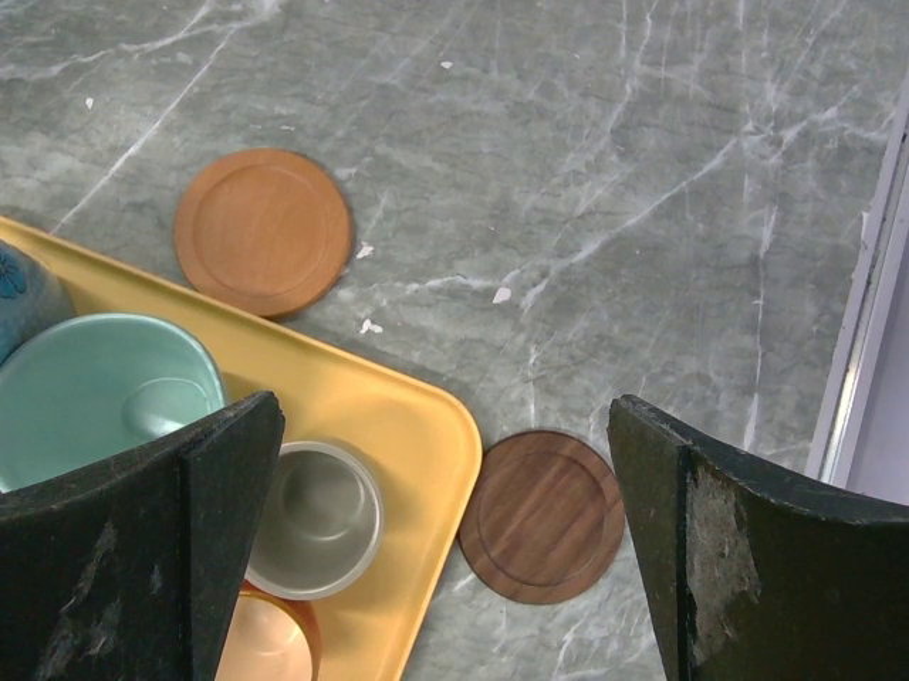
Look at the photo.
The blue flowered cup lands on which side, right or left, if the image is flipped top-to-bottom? Left
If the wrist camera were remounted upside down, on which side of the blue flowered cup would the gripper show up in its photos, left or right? Left
